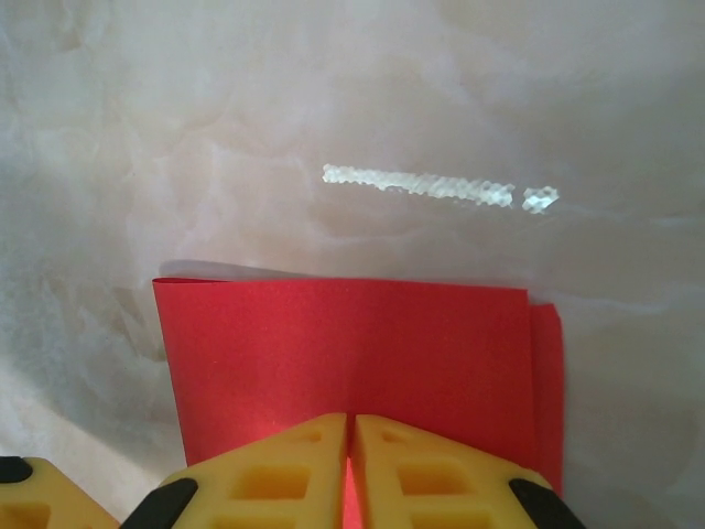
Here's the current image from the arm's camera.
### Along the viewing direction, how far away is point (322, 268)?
8.7cm

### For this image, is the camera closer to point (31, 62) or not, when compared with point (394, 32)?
no

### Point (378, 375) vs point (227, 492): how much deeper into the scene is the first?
2.3cm

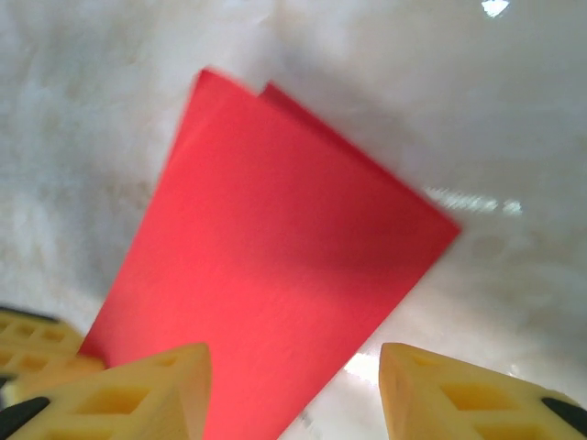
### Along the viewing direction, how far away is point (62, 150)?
24.9cm

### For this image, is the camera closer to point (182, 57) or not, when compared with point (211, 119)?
no

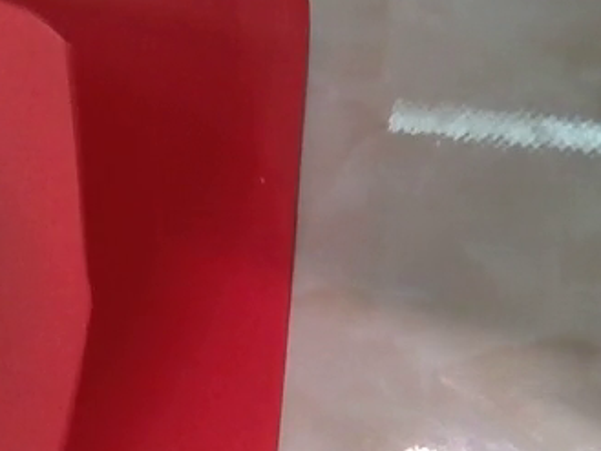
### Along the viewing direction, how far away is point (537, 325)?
11.0cm

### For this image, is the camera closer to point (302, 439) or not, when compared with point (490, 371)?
no

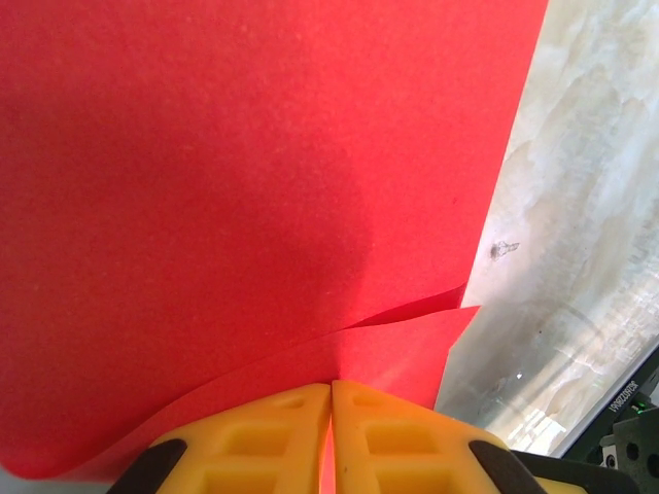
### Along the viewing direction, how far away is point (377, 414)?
7.2cm

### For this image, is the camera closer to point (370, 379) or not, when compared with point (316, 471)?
no

